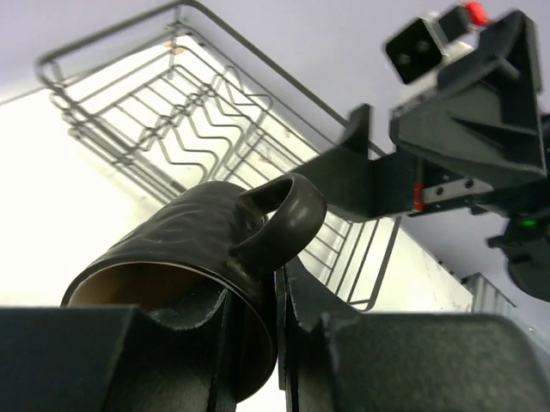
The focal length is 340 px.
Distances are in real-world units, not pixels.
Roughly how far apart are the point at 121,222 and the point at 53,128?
0.142 m

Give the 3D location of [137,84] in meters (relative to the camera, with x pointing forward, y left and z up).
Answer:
(0.477, 0.205, 0.178)

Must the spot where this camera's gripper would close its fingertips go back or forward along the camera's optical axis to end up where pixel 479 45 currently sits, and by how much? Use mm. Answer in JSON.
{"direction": "forward", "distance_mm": 41}

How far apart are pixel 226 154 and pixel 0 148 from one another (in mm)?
260

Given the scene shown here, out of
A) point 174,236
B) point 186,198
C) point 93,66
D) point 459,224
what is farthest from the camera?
point 459,224

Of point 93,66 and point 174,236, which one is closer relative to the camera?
point 174,236

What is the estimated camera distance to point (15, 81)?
1.339 feet

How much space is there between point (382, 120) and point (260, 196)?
473 millimetres

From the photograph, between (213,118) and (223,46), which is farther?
(223,46)

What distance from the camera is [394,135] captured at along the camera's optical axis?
0.466 ft

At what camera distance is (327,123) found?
58.6 centimetres

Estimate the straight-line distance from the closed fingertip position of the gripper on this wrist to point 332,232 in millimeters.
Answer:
377

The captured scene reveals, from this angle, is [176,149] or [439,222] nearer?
[176,149]

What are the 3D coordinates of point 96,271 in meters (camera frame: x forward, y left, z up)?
(0.098, 0.054, -0.019)

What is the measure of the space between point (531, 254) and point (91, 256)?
1.307ft

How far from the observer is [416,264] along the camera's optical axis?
57.5cm

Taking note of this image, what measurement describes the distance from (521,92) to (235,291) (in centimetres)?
17.9

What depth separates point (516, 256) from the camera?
0.842ft

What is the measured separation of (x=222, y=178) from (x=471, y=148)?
358mm

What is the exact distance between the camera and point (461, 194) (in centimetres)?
20.4

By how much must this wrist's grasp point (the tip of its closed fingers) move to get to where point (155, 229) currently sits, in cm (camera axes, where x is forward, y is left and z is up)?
(-3.9, 3.3, 1.8)

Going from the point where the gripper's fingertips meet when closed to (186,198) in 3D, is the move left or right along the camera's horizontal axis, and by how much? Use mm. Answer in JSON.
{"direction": "left", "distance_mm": 27}

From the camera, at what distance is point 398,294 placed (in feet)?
1.715

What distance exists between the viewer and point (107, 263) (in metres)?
0.096

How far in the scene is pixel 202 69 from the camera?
1.806ft

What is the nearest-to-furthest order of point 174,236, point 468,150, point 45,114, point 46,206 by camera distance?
point 174,236 → point 468,150 → point 46,206 → point 45,114

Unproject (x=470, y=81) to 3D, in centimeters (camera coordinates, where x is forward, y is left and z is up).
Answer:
(16.6, -9.5, 6.4)
